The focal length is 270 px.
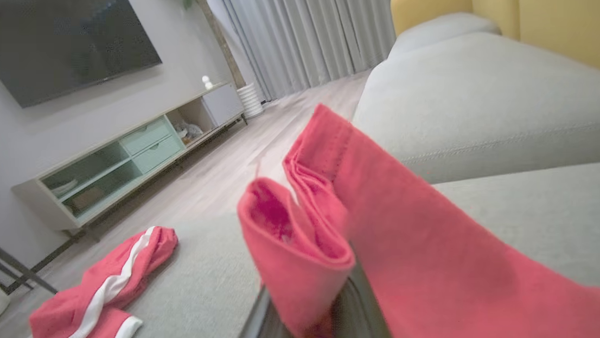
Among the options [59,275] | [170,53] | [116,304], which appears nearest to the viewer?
[116,304]

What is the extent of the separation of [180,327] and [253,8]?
159.78 inches

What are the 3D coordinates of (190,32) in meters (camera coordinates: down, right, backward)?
(-1.495, -1.206, -3.161)

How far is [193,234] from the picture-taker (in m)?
0.451

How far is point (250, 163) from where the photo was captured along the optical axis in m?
1.910

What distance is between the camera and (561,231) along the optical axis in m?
0.192

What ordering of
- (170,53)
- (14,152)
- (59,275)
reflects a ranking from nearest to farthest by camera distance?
(59,275) → (14,152) → (170,53)

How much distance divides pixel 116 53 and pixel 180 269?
8.515 ft

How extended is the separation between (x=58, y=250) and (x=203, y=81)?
2.161m

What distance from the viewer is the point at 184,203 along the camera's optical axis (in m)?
1.728

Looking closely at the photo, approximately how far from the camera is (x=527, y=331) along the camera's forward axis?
0.123 meters

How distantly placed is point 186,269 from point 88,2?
2740 millimetres

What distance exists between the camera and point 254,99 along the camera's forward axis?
3.419 m

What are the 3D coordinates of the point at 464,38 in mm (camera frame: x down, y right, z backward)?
(-526, 664, -1088)

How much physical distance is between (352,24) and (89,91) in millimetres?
2756

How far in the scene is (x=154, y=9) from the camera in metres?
2.816

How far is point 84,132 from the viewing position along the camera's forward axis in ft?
6.829

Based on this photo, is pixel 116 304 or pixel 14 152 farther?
pixel 14 152

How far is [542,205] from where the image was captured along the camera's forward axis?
226 mm

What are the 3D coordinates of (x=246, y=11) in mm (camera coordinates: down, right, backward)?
(-2015, -680, -3686)

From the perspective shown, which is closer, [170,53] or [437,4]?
[437,4]

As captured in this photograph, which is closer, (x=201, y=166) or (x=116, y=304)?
(x=116, y=304)

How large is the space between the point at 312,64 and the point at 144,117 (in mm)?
2166
